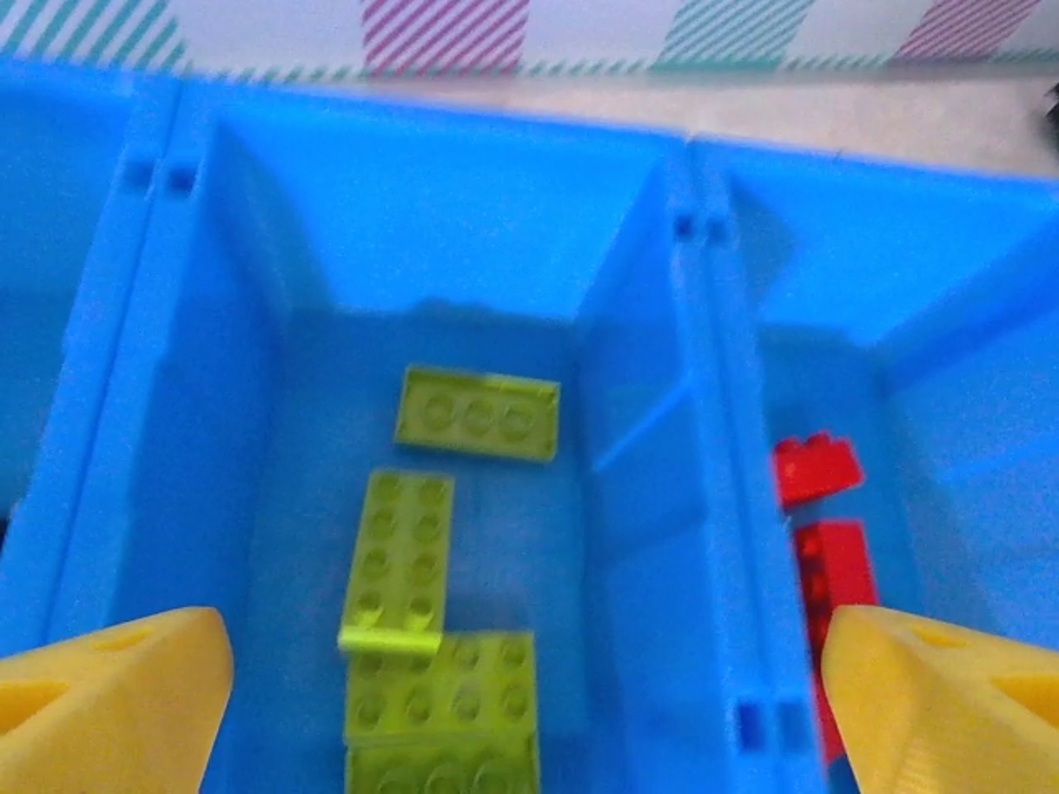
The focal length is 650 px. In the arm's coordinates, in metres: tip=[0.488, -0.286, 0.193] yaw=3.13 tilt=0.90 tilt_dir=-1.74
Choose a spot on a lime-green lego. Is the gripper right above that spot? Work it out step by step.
Lime-green lego: at (465, 412)
Going straight down, the gripper lands at: (441, 675)
Error right in the picture ≈ 0.006 m
Error up in the picture ≈ 0.100 m
Picture right, in the arm's axes = (cos(yaw), sin(yaw)) = (cos(3.13), sin(3.13)) = (-1.000, 0.012)
Picture up, in the arm's axes = (-sin(yaw), cos(yaw)) = (-0.012, -1.000)
Move = error right * picture right + error up * picture up = 0.006 * (-1.000, 0.012) + 0.100 * (-0.012, -1.000) = (-0.007, -0.100) m
Goal = tip + move = (0.488, -0.286) + (-0.007, -0.100) = (0.481, -0.386) m
Length of the move = sqrt((-0.007)^2 + (-0.100)^2) = 0.100 m
Lined up (within 0.02 m)? 0.100 >= 0.02, so no
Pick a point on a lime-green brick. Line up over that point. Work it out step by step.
Lime-green brick: at (475, 687)
Going straight down, the gripper lands at: (441, 675)
Error right in the picture ≈ 0.011 m
Error up in the picture ≈ -0.003 m
Picture right, in the arm's axes = (cos(yaw), sin(yaw)) = (cos(3.13), sin(3.13)) = (-1.000, 0.012)
Picture up, in the arm's axes = (-sin(yaw), cos(yaw)) = (-0.012, -1.000)
Move = error right * picture right + error up * picture up = 0.011 * (-1.000, 0.012) + (-0.003) * (-0.012, -1.000) = (-0.011, 0.003) m
Goal = tip + move = (0.488, -0.286) + (-0.011, 0.003) = (0.477, -0.283) m
Length of the move = sqrt((-0.011)^2 + 0.003^2) = 0.011 m
Lined up before moving (within 0.02 m)? 0.011 < 0.02, so yes
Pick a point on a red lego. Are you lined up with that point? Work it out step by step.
Red lego: at (814, 470)
Going straight down, the gripper lands at: (441, 675)
Error right in the picture ≈ 0.146 m
Error up in the picture ≈ 0.077 m
Picture right, in the arm's axes = (cos(yaw), sin(yaw)) = (cos(3.13), sin(3.13)) = (-1.000, 0.012)
Picture up, in the arm's axes = (-sin(yaw), cos(yaw)) = (-0.012, -1.000)
Move = error right * picture right + error up * picture up = 0.146 * (-1.000, 0.012) + 0.077 * (-0.012, -1.000) = (-0.147, -0.075) m
Goal = tip + move = (0.488, -0.286) + (-0.147, -0.075) = (0.341, -0.361) m
Length of the move = sqrt((-0.147)^2 + (-0.075)^2) = 0.165 m
Lined up (within 0.02 m)? 0.165 >= 0.02, so no
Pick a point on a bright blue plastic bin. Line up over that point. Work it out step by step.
Bright blue plastic bin: at (83, 136)
Going straight down, the gripper lands at: (441, 675)
Error right in the picture ≈ -0.126 m
Error up in the picture ≈ 0.156 m
Picture right, in the arm's axes = (cos(yaw), sin(yaw)) = (cos(3.13), sin(3.13)) = (-1.000, 0.012)
Picture up, in the arm's axes = (-sin(yaw), cos(yaw)) = (-0.012, -1.000)
Move = error right * picture right + error up * picture up = -0.126 * (-1.000, 0.012) + 0.156 * (-0.012, -1.000) = (0.124, -0.158) m
Goal = tip + move = (0.488, -0.286) + (0.124, -0.158) = (0.612, -0.444) m
Length of the move = sqrt(0.124^2 + (-0.158)^2) = 0.201 m
Lined up before moving (within 0.02 m)? 0.201 >= 0.02, so no
